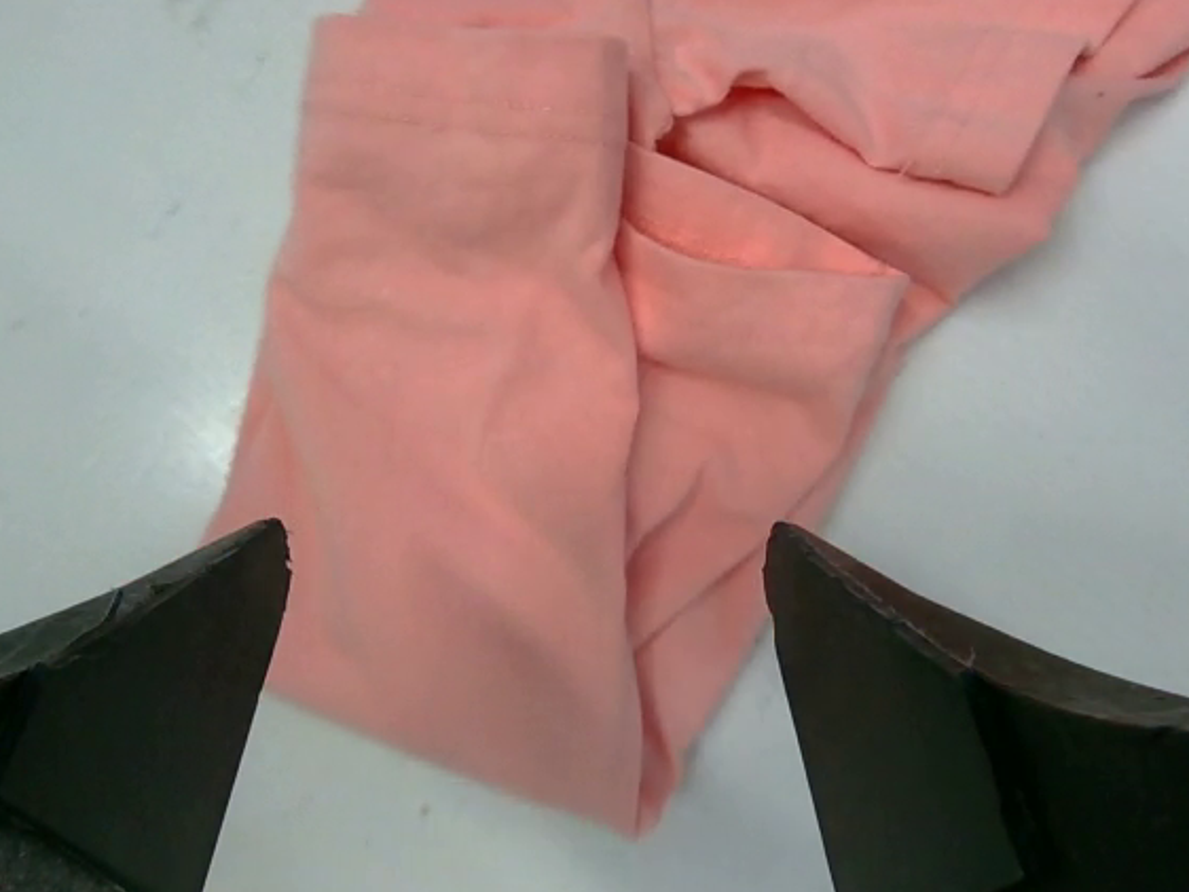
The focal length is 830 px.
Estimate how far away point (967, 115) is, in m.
0.205
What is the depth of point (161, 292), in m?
0.269
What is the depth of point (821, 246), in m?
0.207
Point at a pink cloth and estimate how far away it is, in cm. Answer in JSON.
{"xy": [646, 195], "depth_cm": 20.8}
